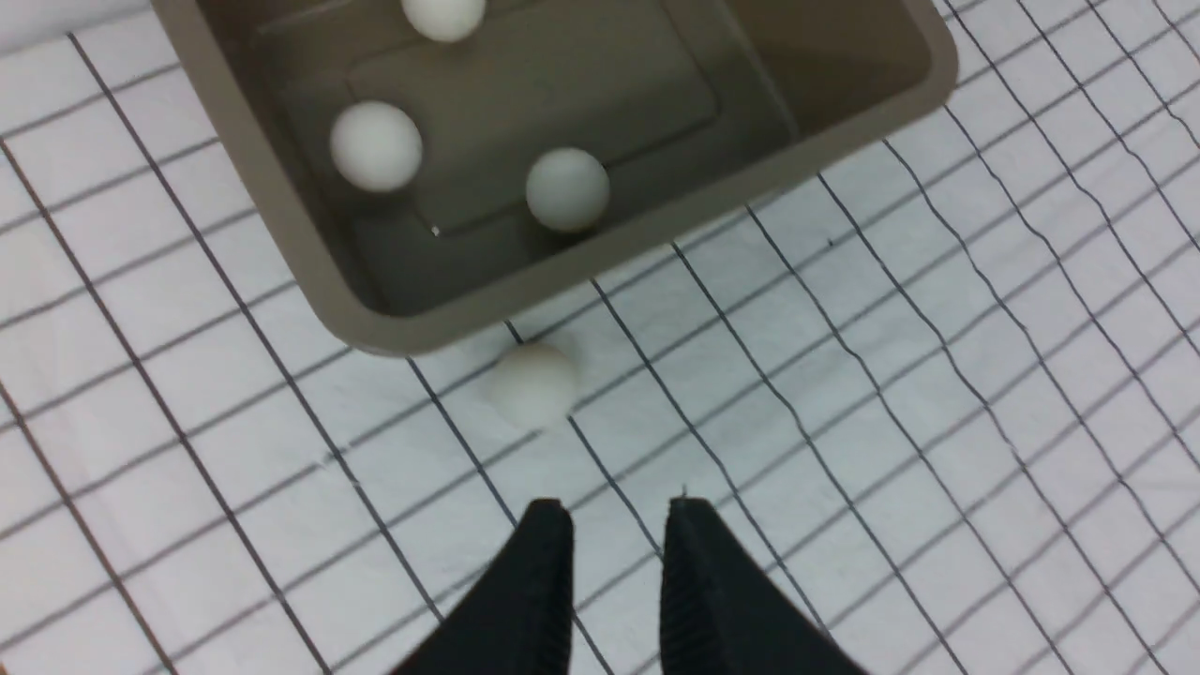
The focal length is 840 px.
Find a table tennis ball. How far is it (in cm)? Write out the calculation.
Position in the image: (568, 176)
Edges: (568, 148), (568, 232)
Size in pixels = 232 − 148 = 84 px
True size ≈ 3.9 cm
Depth = focal length × true size ÷ size in pixels = 840 × 3.9 ÷ 84 = 39.0 cm
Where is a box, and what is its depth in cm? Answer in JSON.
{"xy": [718, 95], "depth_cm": 45.7}
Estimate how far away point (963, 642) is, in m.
0.41
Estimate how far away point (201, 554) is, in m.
0.35
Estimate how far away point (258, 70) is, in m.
0.40
